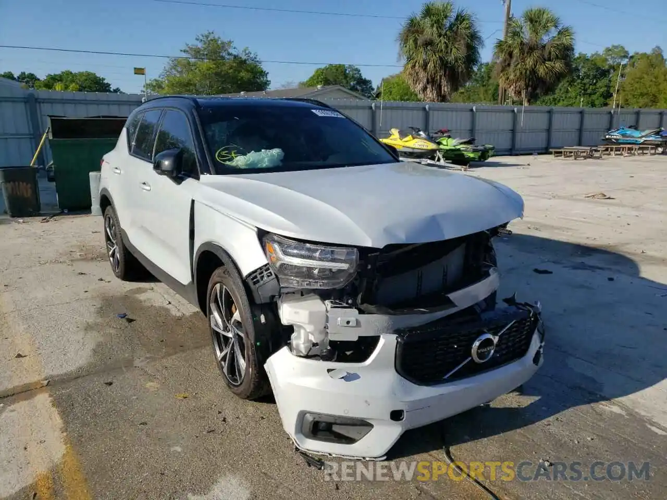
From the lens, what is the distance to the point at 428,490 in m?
2.67

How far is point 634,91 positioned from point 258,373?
71.0 m

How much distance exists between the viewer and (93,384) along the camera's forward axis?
12.3ft

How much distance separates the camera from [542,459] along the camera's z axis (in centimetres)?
291

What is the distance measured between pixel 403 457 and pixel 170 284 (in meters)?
2.38

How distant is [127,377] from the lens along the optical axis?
3.83m

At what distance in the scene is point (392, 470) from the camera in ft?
9.26

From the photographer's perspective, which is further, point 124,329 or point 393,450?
point 124,329

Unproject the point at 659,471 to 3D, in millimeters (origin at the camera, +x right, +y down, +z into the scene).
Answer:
(1715, 1162, 2816)

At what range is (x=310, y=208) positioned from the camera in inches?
112

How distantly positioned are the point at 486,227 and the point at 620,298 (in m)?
3.23

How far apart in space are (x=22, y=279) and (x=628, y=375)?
6.13m

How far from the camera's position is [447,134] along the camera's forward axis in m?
22.3

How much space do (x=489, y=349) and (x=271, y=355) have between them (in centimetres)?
115

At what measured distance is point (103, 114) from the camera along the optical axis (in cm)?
1772

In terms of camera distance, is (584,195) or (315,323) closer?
(315,323)

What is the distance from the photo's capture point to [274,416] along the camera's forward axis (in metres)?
3.31

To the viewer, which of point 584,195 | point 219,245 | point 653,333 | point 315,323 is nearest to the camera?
point 315,323

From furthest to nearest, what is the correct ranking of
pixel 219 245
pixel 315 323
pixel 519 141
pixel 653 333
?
pixel 519 141 > pixel 653 333 > pixel 219 245 > pixel 315 323

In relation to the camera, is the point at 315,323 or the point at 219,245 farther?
the point at 219,245

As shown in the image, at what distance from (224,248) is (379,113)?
69.6 feet

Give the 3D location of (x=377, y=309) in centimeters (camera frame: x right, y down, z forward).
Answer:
(22, 29, 267)

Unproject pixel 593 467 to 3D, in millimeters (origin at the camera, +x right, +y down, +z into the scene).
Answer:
(1384, 1159, 2850)
